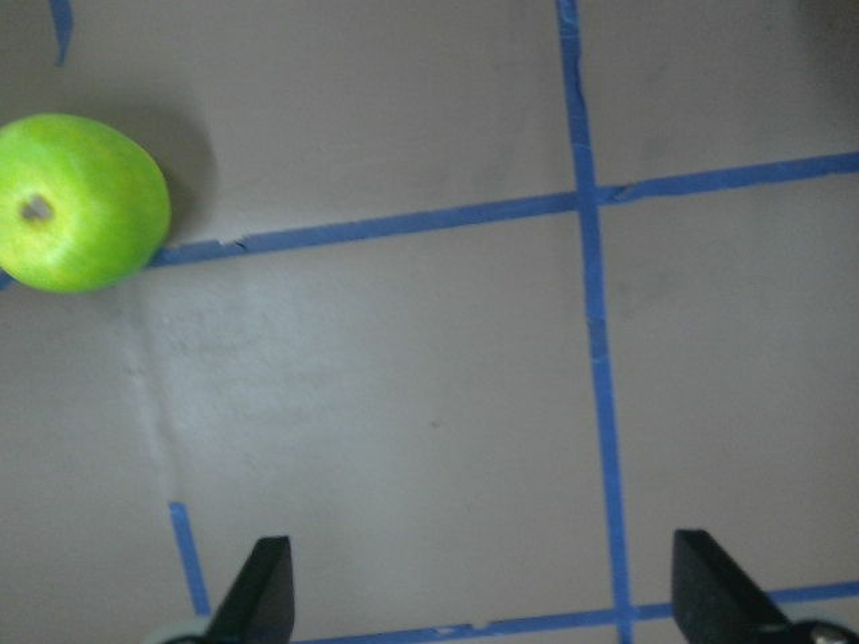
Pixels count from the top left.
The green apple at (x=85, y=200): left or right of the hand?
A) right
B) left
B) left
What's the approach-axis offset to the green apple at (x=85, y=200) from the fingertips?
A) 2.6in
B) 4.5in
B) 4.5in
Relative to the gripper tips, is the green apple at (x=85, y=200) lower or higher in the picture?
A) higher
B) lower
A) higher
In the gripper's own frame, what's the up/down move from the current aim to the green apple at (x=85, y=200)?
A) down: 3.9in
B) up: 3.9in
B) up: 3.9in
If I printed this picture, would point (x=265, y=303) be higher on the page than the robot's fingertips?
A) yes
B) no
A) yes
